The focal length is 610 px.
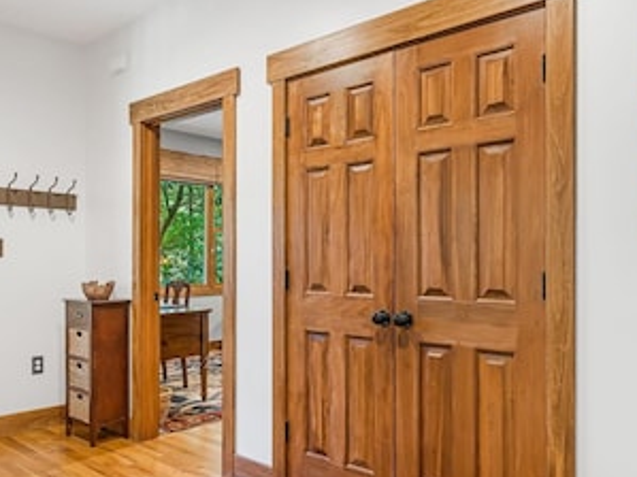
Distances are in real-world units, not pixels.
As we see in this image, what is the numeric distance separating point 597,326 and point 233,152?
6.46ft

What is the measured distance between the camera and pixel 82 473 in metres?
3.21

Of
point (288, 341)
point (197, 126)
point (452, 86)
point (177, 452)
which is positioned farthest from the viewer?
point (197, 126)

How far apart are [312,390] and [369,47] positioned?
155 cm

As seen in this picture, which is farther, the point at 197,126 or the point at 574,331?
the point at 197,126

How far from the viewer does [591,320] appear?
6.64ft

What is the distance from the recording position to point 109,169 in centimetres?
416

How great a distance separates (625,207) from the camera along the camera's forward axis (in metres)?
1.97

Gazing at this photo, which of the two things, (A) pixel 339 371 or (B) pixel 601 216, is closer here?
(B) pixel 601 216

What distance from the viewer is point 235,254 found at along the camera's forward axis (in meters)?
3.22

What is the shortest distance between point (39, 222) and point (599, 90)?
354cm

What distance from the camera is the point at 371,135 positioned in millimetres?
2655

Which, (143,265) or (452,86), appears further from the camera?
(143,265)

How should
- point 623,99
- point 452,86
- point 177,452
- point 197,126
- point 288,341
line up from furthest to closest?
1. point 197,126
2. point 177,452
3. point 288,341
4. point 452,86
5. point 623,99

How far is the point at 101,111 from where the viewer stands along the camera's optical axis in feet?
13.9

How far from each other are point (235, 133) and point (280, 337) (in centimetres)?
110

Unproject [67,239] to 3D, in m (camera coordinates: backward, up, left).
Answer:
(-4.28, -0.01, 1.79)

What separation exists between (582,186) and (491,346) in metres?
0.64

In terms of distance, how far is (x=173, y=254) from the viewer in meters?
7.28

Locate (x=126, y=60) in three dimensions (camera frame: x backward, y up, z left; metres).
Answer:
(-4.01, 1.16, 1.26)

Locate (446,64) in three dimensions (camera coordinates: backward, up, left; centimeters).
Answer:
(-242, 66, -49)

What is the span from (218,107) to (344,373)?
5.47 ft

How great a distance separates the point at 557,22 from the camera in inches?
83.2
